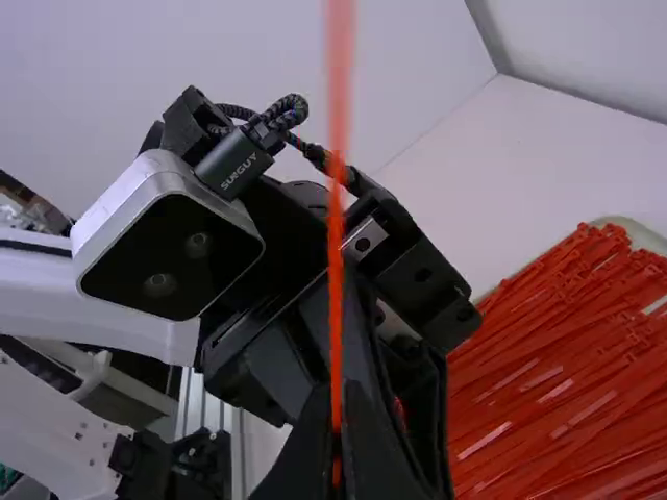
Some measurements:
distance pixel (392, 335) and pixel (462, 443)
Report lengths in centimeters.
28.6 cm
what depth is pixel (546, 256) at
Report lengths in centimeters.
45.4 cm
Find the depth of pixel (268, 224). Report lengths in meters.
0.152 m
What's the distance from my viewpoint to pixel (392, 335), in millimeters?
166 mm
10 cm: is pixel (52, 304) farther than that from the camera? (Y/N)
Y
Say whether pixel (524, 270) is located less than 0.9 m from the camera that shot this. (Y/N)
Y
